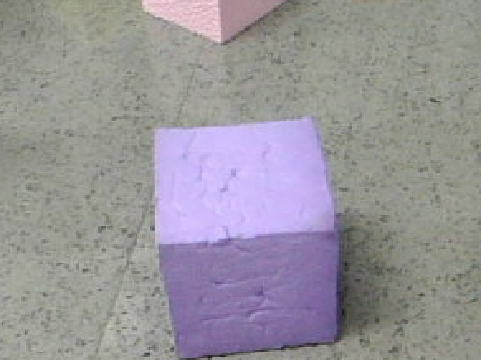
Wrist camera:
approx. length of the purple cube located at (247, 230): 8.0 cm
